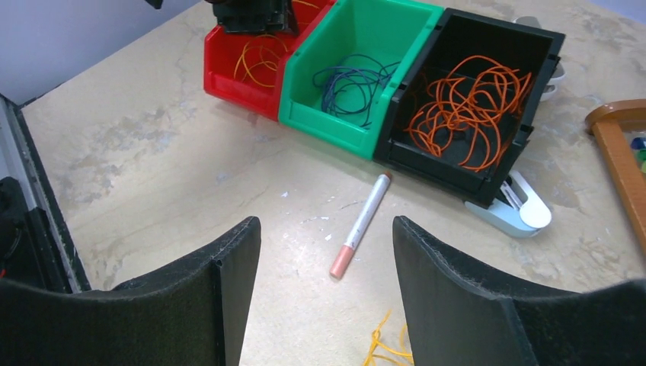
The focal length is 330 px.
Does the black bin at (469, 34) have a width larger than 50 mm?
Yes.
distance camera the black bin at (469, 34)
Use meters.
0.356 m.
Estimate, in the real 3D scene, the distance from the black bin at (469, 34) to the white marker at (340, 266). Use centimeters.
28.3 cm.
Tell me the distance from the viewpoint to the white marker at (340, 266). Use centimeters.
31.8 cm.
